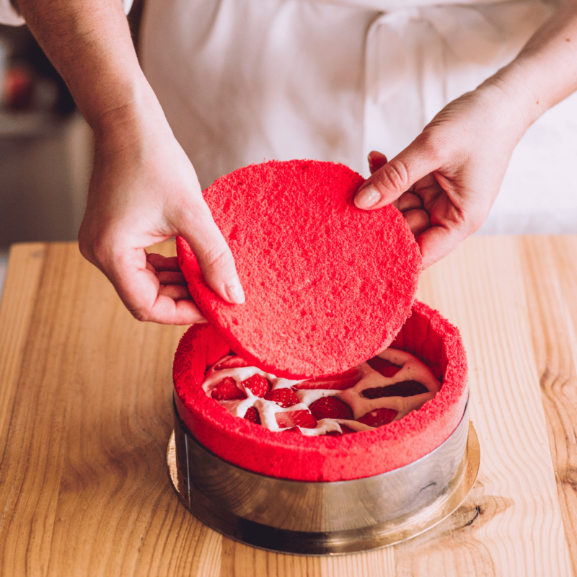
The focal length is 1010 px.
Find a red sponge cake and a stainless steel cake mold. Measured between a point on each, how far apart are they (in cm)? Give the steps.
Red sponge cake: pixel (324, 447), depth ~ 57.7 cm
Stainless steel cake mold: pixel (324, 500), depth ~ 59.2 cm
Difference across the image ~ 3.4 cm
Depth difference = 59.2 - 57.7 = 1.5 cm
Distance = sqrt(difference across the image**2 + depth difference**2) = sqrt(3.4**2 + 1.5**2) = 3.7 cm
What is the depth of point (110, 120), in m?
0.617
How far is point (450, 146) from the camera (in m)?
0.675
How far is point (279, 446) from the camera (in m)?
0.578
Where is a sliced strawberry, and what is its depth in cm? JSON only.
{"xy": [333, 381], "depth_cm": 66.9}
